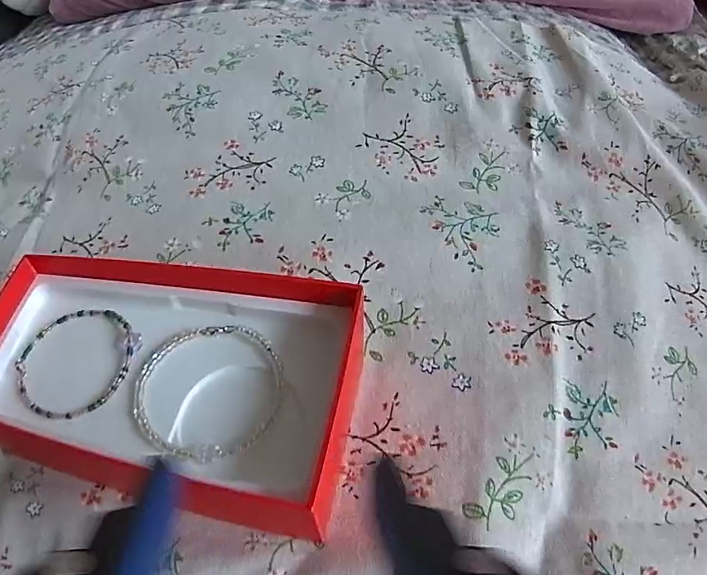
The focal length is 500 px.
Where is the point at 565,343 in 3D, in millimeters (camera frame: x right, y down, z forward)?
(109, 26, 240)

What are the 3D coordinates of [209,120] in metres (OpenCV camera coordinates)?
(-0.100, -0.123, 0.341)

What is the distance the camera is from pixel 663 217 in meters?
0.288

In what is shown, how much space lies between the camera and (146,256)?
0.925ft

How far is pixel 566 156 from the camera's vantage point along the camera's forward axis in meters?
0.313

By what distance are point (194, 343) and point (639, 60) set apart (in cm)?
54.7

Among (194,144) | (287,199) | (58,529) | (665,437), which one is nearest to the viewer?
(58,529)

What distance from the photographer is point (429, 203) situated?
297 millimetres

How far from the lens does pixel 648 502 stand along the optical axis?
0.187 metres

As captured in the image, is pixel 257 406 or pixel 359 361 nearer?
pixel 257 406

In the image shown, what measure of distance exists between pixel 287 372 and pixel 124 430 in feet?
0.237

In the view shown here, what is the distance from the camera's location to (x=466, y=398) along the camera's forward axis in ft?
0.740

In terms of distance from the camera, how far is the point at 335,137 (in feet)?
1.090

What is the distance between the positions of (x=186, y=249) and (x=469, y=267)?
0.161 m

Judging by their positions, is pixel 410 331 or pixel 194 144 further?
pixel 194 144

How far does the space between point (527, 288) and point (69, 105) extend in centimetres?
38.0

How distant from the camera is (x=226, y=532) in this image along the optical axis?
7.41 inches

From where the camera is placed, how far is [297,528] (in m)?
0.172

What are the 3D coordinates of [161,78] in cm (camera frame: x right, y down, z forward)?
(-14.9, -17.4, 36.4)

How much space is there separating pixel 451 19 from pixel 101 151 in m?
0.325

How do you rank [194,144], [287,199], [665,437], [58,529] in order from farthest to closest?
[194,144] → [287,199] → [665,437] → [58,529]

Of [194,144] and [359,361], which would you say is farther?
[194,144]

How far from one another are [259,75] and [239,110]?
39 mm
